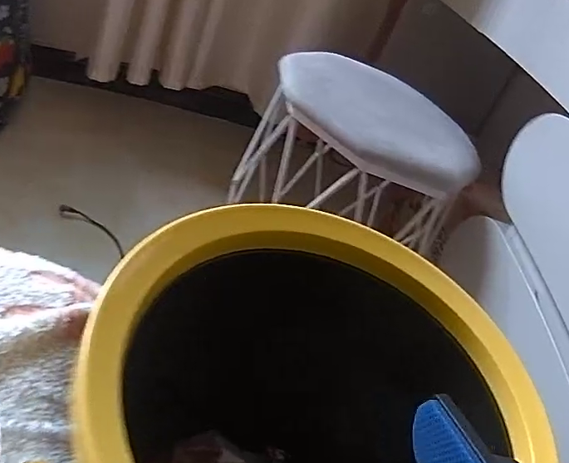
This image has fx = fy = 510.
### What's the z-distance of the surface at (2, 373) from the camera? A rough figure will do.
Roughly 7 in.

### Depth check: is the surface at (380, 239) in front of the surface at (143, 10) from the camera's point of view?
Yes.

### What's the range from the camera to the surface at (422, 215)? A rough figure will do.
Roughly 28 in.

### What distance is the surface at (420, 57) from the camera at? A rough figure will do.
Roughly 50 in.

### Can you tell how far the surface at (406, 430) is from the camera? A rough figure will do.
Roughly 13 in.

